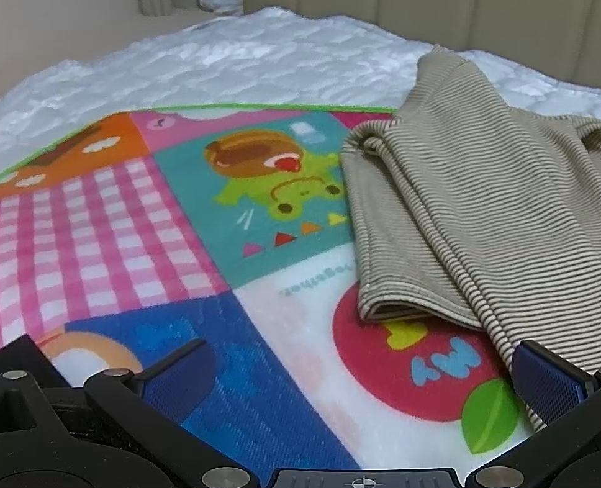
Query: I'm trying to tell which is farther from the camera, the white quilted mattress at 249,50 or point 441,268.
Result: The white quilted mattress at 249,50
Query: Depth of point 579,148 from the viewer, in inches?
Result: About 13.9 in
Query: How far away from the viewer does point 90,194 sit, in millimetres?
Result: About 361 mm
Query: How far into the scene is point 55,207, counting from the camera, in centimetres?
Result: About 34.6 cm
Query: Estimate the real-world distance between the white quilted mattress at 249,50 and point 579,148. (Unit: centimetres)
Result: About 49.1 cm
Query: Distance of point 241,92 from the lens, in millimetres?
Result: About 536 mm
